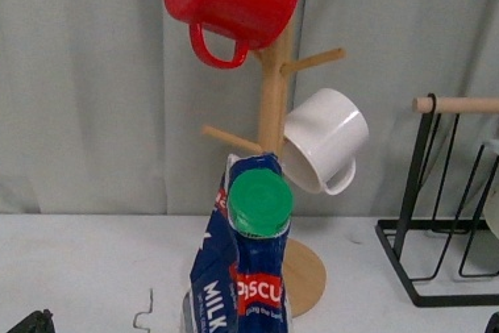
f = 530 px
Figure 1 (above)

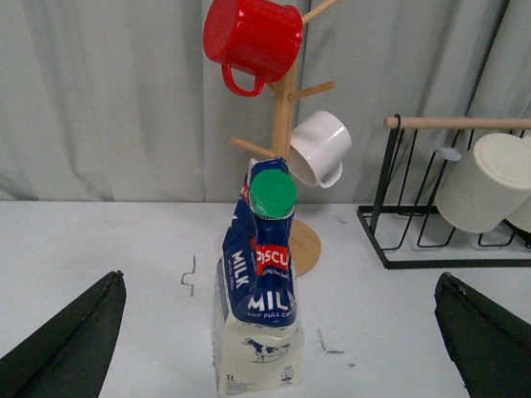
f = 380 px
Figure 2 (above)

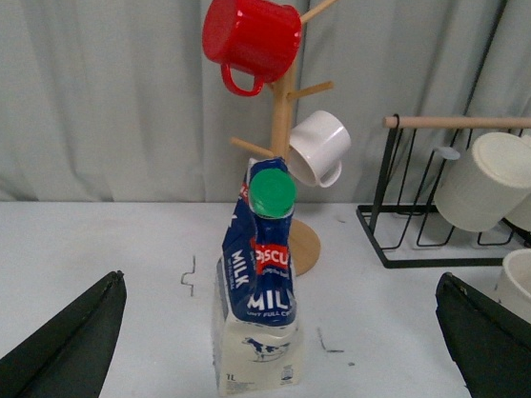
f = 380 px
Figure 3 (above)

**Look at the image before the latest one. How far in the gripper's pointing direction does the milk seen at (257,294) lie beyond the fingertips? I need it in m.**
Something like 0.112 m.

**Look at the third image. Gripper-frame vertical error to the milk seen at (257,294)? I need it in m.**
Jog 0.118 m down.

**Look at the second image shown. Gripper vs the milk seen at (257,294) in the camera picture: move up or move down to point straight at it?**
Needs to go down.

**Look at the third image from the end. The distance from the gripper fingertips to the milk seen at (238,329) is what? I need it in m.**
approx 0.161 m

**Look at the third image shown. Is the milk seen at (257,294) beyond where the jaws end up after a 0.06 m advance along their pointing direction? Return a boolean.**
True

